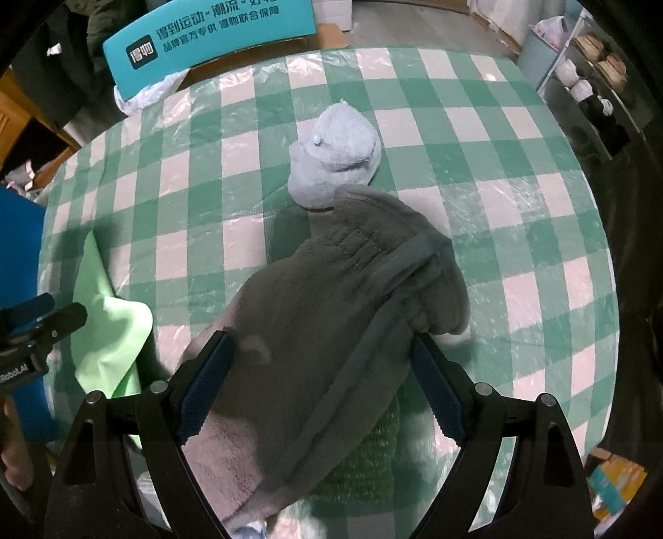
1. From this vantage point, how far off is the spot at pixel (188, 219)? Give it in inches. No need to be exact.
about 7 inches
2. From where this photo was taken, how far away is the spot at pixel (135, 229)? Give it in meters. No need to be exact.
about 0.17 meters
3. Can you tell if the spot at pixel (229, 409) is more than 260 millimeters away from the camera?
nope
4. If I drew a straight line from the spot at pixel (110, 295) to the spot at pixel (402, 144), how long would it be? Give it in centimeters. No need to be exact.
about 26 centimeters
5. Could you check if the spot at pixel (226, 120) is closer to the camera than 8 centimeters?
nope
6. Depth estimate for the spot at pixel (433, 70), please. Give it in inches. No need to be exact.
about 6 inches
